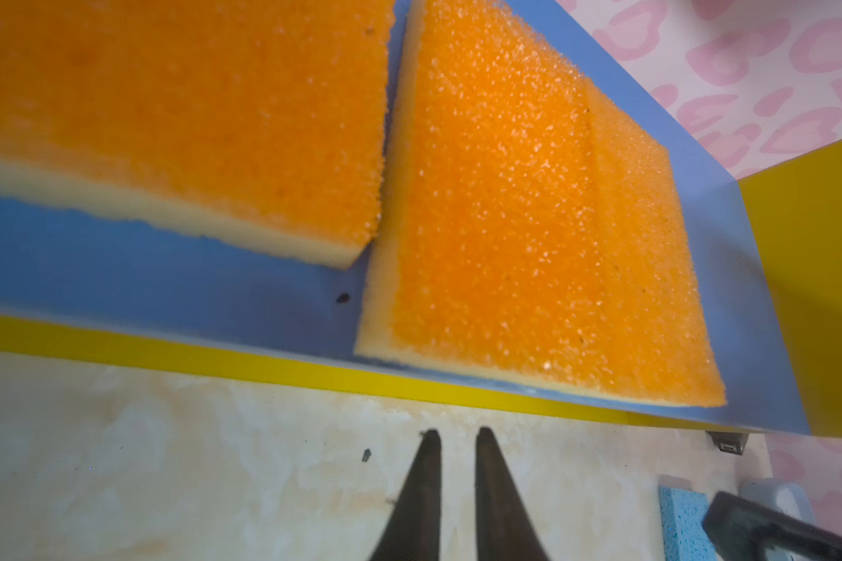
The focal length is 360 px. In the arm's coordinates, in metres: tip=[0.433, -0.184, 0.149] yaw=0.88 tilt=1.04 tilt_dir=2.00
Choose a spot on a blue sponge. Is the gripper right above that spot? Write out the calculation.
Blue sponge: at (683, 505)
Spot straight below the gripper: (302, 434)
Gap right in the picture ≈ 0.375 m
Gap up in the picture ≈ -0.070 m
Picture right, in the arm's axes = (cos(yaw), sin(yaw)) = (cos(0.88), sin(0.88)) = (0.637, 0.771)
Picture up, in the arm's axes = (-sin(yaw), cos(yaw)) = (-0.771, 0.637)
Move = gap right × picture right + gap up × picture up = 0.375 × (0.637, 0.771) + (-0.070) × (-0.771, 0.637) = (0.293, 0.245) m
Goal = tip + move = (0.433, -0.184) + (0.293, 0.245) = (0.726, 0.061) m
Length of the move = √(0.293² + 0.245²) = 0.382 m
Lined up (within 0.02 m)? 0.382 ≥ 0.02, so no
